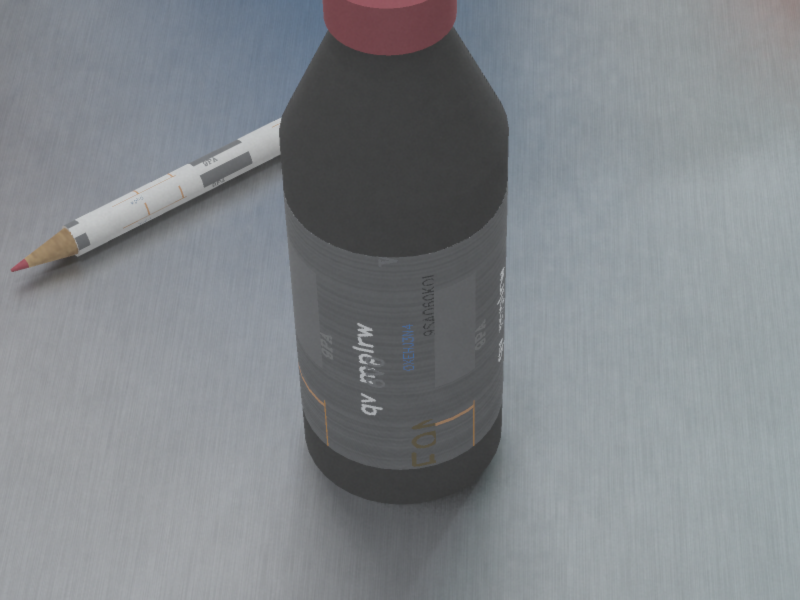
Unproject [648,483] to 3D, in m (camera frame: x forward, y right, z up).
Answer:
(0.547, 0.067, -0.049)

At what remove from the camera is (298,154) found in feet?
1.546

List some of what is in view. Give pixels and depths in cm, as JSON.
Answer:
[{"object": "pen", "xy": [158, 196], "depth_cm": 61.5}]

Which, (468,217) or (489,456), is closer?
(468,217)

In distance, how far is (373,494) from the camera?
54.3cm

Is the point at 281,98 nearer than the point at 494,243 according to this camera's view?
No

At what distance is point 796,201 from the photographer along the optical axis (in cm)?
62.0

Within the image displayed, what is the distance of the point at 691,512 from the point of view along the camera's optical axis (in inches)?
21.27

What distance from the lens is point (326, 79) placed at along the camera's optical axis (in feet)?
1.511

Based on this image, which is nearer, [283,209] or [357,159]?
[357,159]

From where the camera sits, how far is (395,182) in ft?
1.514

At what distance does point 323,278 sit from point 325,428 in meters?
0.059

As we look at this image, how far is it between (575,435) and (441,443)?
0.159 ft

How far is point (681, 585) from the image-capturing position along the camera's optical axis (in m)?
0.524

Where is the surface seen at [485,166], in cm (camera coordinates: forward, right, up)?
(47.0, 2.0, 3.1)

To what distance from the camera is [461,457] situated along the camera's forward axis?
53.8cm

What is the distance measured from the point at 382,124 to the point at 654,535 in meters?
0.147

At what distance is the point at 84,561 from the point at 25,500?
0.089 ft
